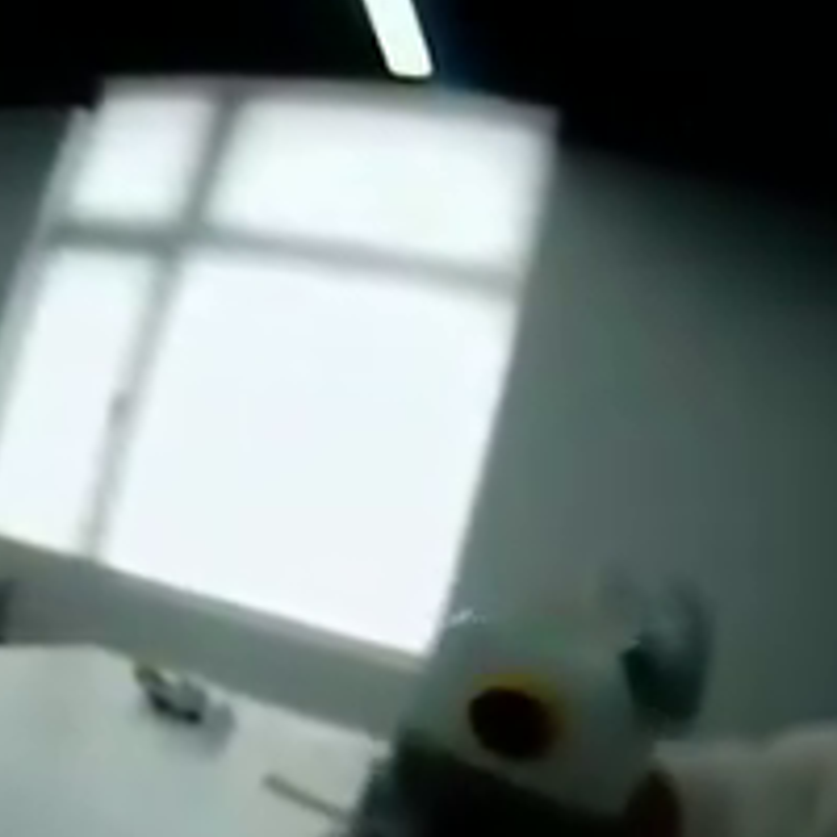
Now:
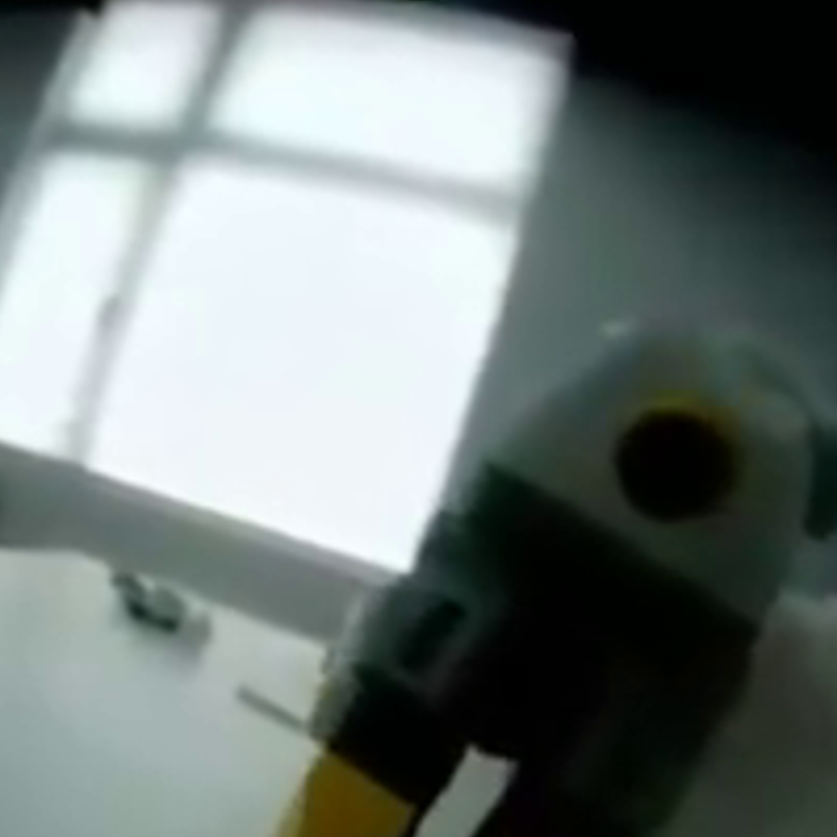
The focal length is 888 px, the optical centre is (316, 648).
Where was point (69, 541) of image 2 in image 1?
[89, 636]
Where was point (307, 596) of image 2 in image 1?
[328, 683]
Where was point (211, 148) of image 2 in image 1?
[211, 241]
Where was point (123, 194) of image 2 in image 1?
[127, 289]
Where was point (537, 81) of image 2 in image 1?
[527, 158]
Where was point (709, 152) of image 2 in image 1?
[698, 215]
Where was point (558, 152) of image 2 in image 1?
[551, 229]
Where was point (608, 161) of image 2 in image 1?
[601, 233]
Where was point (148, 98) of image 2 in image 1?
[147, 193]
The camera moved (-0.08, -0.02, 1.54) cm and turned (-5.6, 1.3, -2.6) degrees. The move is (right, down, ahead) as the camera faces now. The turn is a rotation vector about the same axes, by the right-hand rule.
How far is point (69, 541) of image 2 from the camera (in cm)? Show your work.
In image 1: (89, 636)
Lens distortion: small
Corrected for the turn = (89, 636) rotated by (5.6, -1.3, 2.6) degrees = (69, 538)
Parallax in y = 538 − 541 = -3 px, too small to triangulate
Depth ≈ 266.7 cm
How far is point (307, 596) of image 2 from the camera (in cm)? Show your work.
In image 1: (328, 683)
Lens distortion: small
Corrected for the turn = (328, 683) rotated by (5.6, -1.3, 2.6) degrees = (308, 596)
Parallax in x = 308 − 307 = 1 px, too small to triangulate
Depth ≈ 249.9 cm
